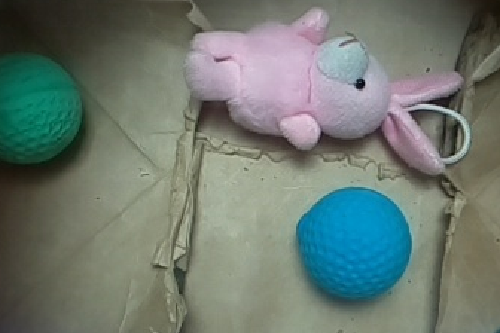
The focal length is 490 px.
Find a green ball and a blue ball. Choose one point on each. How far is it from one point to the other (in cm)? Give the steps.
Green ball: at (26, 107), depth: about 17.0 cm
Blue ball: at (356, 243), depth: about 17.4 cm
Offset across the image: about 12.6 cm
Depth offset = 17.4 - 17.0 = 0.4 cm
Total distance = sqrt(offset across the image^2 + depth offset^2) = sqrt(12.6^2 + 0.4^2) = 12.6 cm
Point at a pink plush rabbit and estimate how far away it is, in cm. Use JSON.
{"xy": [308, 89], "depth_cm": 18.0}
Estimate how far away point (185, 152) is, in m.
0.198
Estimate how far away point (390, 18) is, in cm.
21.3
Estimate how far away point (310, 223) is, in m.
0.180
